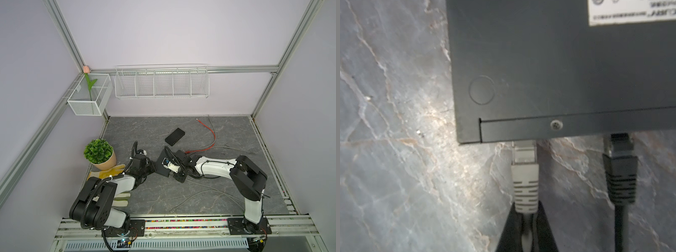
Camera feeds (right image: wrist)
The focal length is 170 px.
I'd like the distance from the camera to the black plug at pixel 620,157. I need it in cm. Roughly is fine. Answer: roughly 8 cm
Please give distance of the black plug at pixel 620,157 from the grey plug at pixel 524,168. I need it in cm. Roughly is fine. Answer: roughly 5 cm
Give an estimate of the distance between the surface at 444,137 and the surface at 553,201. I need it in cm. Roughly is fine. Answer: roughly 7 cm
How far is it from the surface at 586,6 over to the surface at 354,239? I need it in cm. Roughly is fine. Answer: roughly 17 cm
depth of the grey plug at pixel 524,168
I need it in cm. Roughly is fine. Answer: roughly 8 cm
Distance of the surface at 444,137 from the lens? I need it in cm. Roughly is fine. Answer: roughly 10 cm
